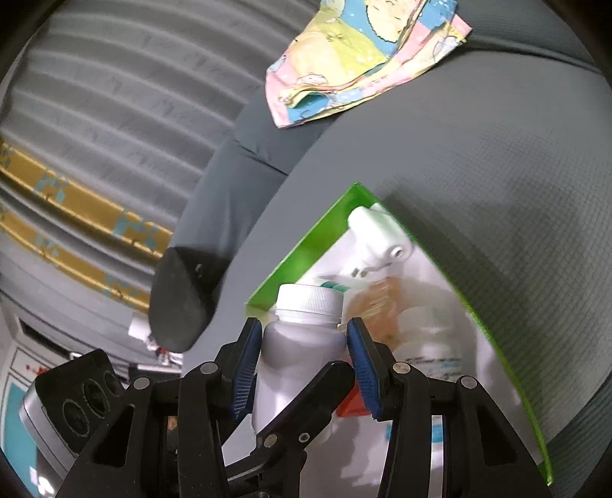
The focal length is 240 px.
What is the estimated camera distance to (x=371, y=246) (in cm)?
20.5

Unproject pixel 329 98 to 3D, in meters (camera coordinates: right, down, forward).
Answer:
(0.058, -0.390, 0.465)

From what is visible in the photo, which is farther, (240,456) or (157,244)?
(157,244)

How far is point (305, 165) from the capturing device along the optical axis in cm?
53.5

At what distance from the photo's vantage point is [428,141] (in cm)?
25.9

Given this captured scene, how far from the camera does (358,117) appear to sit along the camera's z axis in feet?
1.43

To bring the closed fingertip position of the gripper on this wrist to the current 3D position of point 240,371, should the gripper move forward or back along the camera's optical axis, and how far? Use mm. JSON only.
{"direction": "back", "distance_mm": 50}

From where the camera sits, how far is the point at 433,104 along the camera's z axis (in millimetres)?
272

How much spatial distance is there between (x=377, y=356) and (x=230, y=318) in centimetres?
48.9

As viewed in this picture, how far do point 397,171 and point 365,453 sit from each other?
327mm

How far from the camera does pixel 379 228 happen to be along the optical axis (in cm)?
20.0

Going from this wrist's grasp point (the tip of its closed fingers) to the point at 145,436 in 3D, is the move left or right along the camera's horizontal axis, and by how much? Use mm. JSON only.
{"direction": "left", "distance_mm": 47}

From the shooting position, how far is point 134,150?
812 mm

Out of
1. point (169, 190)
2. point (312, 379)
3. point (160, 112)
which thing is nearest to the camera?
point (312, 379)

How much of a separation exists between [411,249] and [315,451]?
0.23 m

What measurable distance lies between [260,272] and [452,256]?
0.38m

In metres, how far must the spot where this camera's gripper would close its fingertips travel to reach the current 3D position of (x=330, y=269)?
0.15

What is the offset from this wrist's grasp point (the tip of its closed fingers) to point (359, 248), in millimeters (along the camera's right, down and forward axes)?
(51, -50, 92)

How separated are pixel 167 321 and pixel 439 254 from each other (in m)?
0.79

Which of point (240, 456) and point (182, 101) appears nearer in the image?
point (240, 456)

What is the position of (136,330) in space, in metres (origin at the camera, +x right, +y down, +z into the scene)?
(-1.016, 0.410, 1.127)

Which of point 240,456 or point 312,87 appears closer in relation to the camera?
point 240,456

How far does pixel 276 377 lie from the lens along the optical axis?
3.94 inches

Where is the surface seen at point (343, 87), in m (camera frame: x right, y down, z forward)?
(0.091, -0.417, 0.447)

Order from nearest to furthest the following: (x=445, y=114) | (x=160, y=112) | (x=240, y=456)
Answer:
1. (x=445, y=114)
2. (x=240, y=456)
3. (x=160, y=112)

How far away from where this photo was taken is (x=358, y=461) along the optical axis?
0.507 ft

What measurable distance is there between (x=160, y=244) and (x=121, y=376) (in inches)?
61.22
